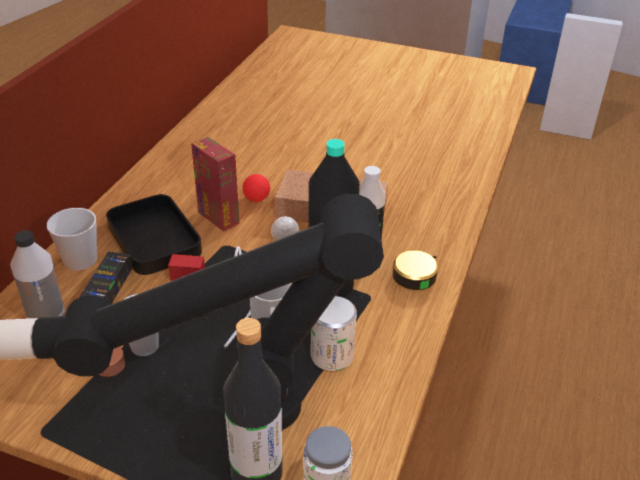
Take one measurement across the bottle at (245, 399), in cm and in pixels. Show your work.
Real size ≈ 7.3 cm
Opposite edges: (224, 400), (280, 398)
Apparent size = √((280 - 224)² + (400 - 398)²) = 56 px
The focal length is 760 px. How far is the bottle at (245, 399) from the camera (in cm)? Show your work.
Depth = focal length · real size / apparent size = 760 · 7.3 / 56 = 99.1 cm
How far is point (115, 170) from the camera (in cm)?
179.0
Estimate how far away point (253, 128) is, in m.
1.91
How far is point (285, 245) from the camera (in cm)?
99.9
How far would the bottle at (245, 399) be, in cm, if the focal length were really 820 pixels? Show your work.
Depth = focal length · real size / apparent size = 820 · 7.3 / 56 = 106.9 cm
